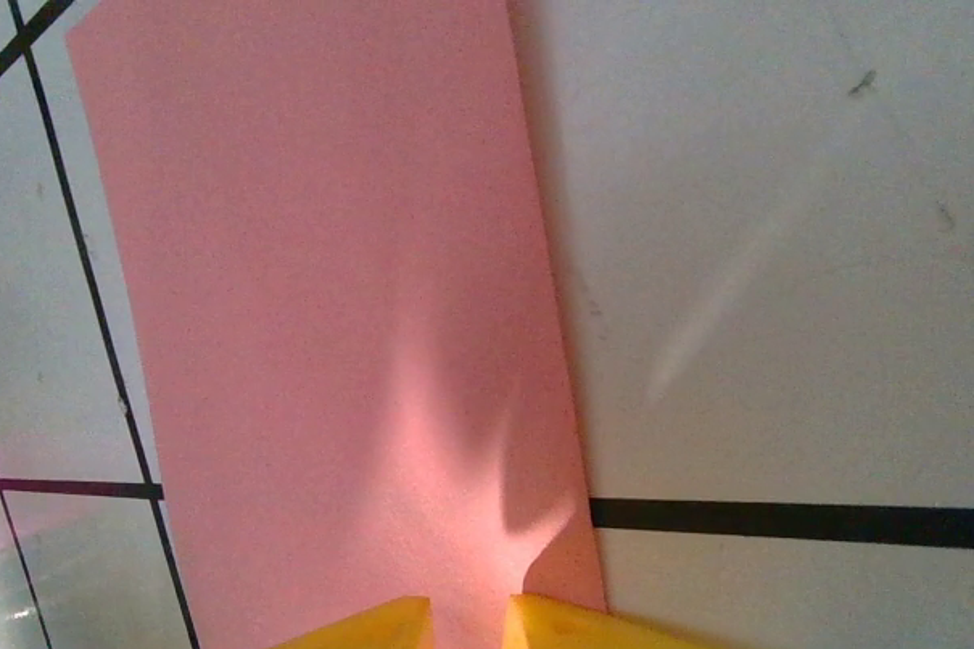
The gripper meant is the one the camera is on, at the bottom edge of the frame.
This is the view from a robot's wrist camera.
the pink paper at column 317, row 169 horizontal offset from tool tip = 23 mm left
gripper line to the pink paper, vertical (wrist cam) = 60 mm up
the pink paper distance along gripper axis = 30 mm
